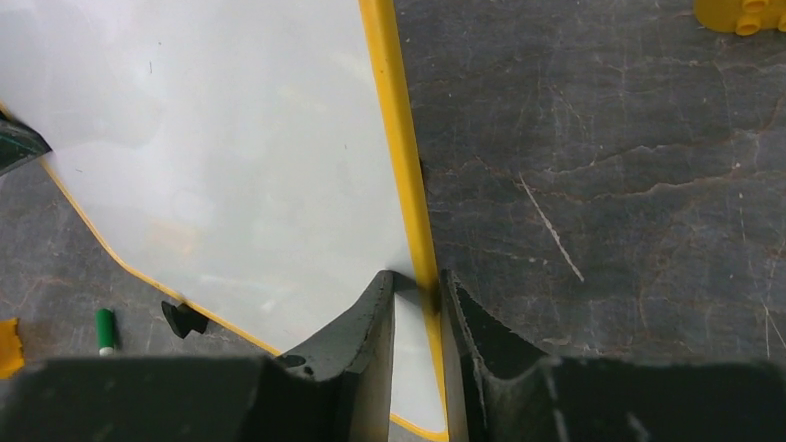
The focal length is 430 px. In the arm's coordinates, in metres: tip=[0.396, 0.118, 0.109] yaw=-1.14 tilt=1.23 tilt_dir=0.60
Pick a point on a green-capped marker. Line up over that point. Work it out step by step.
Green-capped marker: at (104, 316)
Going straight down, the gripper lands at: (418, 278)
Offset right in the picture: about -0.370 m
Offset up in the picture: about 0.014 m (as if seen from straight overhead; perspective puts the point's pixel below the landing spot)
Picture right, in the arm's axes = (cos(yaw), sin(yaw)) = (cos(-1.14), sin(-1.14)) = (0.418, -0.909)
Picture up, in the arm's axes = (-sin(yaw), cos(yaw)) = (0.909, 0.418)
Move = offset right * picture right + offset up * picture up = -0.370 * (0.418, -0.909) + 0.014 * (0.909, 0.418) = (-0.142, 0.342) m
Goal = tip + move = (0.396, 0.118) + (-0.142, 0.342) = (0.254, 0.460) m
Distance to move = sqrt((-0.142)^2 + 0.342^2) = 0.370 m
Already lined up (within 0.02 m)? 0.370 >= 0.02, so no
